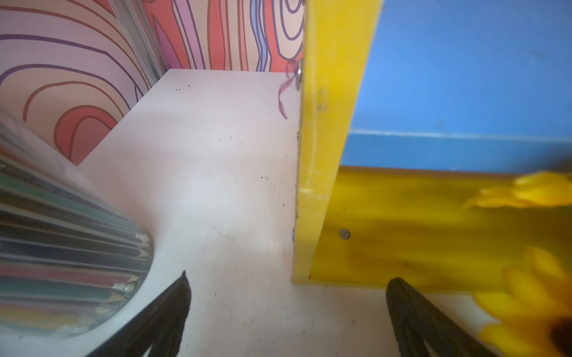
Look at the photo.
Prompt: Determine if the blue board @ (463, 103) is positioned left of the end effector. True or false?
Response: false

